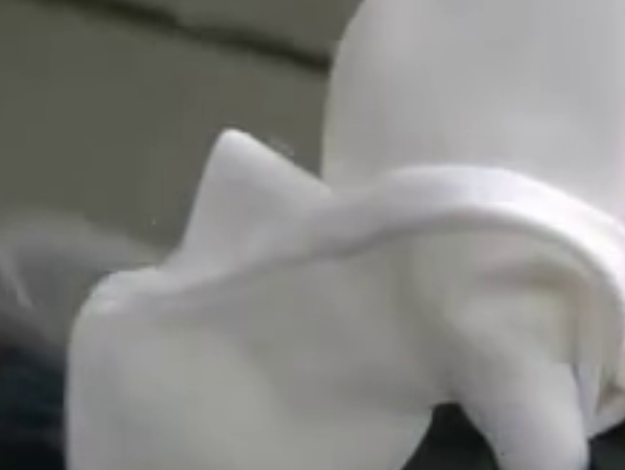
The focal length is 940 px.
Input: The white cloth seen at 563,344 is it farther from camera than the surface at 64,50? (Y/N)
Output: N
